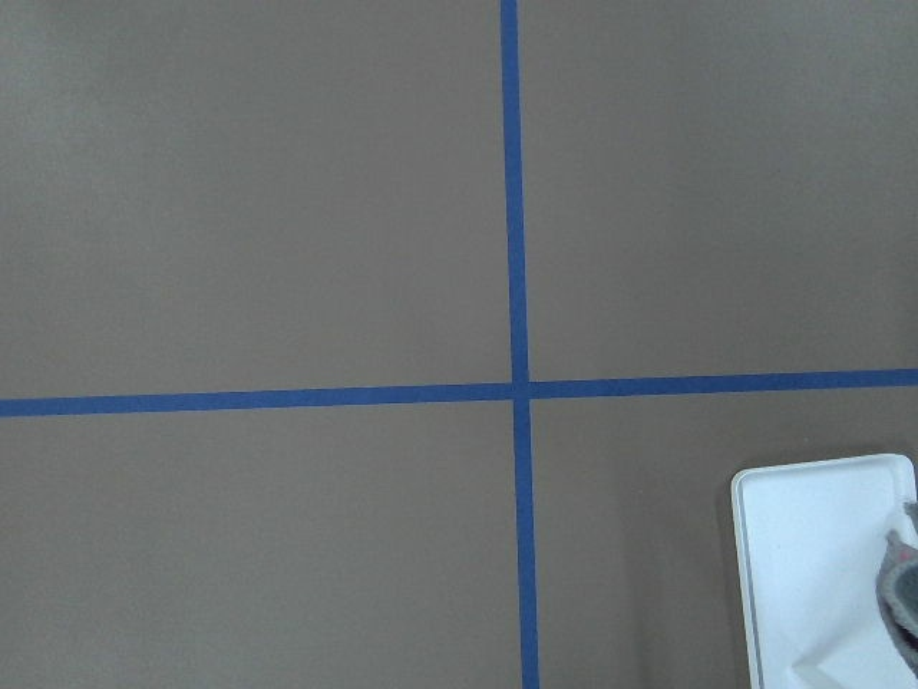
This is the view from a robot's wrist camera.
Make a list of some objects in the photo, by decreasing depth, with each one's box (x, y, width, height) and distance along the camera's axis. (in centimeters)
- white tray: [732, 455, 186, 234], 38.8 cm
- gray cloth: [876, 504, 42, 172], 23.1 cm

